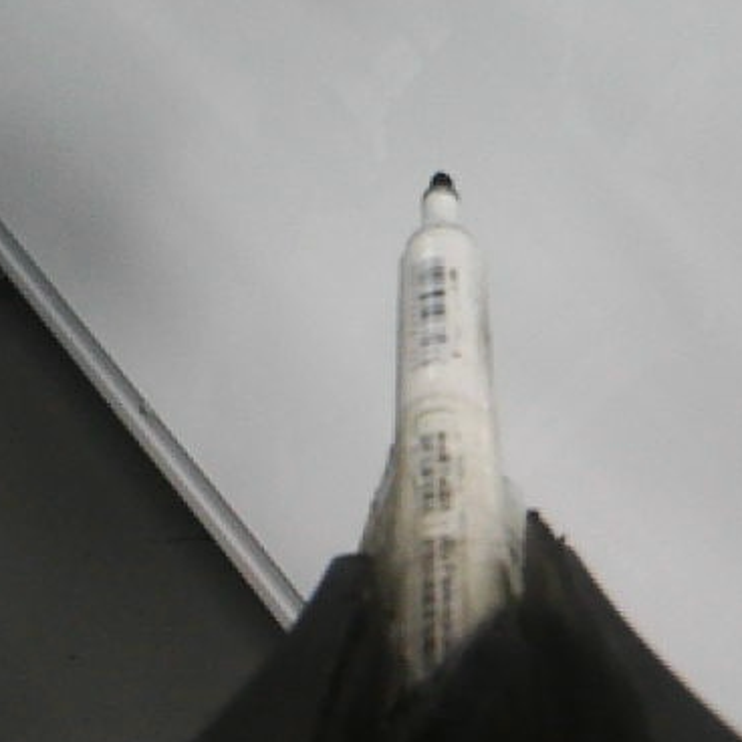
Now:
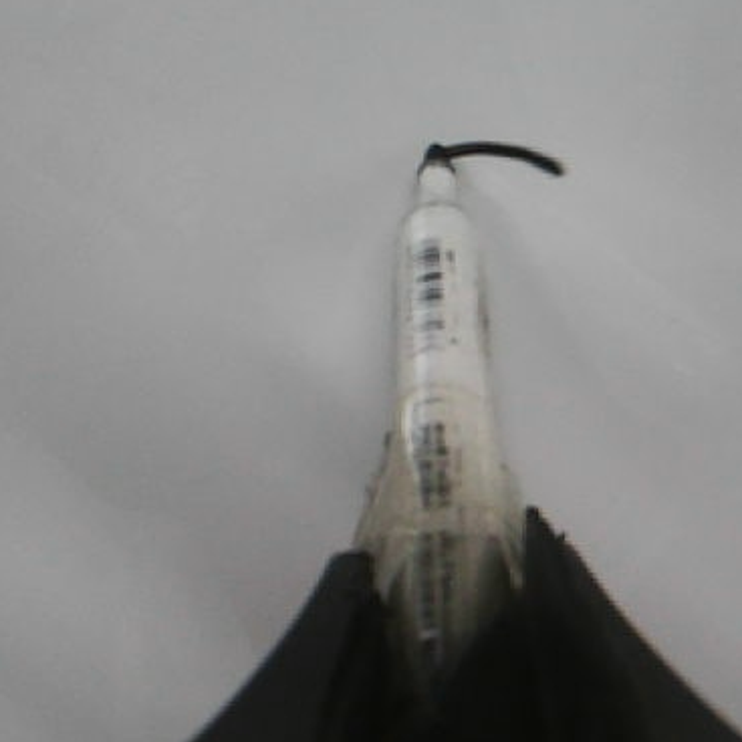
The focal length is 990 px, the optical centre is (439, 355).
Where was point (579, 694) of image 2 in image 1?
on the gripper
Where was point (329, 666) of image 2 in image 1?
on the gripper
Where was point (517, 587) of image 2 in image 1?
on the gripper
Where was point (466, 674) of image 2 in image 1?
on the gripper
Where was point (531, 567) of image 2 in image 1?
on the gripper
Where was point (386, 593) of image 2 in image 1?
on the gripper
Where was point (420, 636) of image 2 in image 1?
on the gripper
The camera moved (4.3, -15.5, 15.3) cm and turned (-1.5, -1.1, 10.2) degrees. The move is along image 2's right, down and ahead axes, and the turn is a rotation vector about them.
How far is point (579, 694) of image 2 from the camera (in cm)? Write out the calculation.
Same point in image 1: it moves with the camera, so can't triangulate
Depth ~ 8.2 cm
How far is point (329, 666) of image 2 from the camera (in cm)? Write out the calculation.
Same point in image 1: it moves with the camera, so can't triangulate
Depth ~ 8.8 cm
